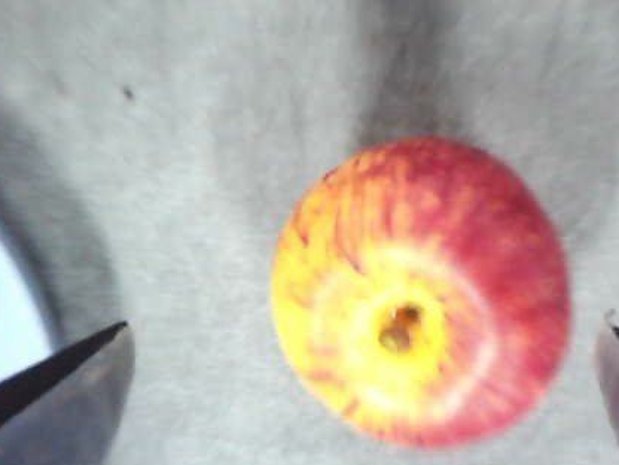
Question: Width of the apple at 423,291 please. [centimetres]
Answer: 6.8 centimetres

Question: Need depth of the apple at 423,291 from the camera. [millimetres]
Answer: 147 millimetres

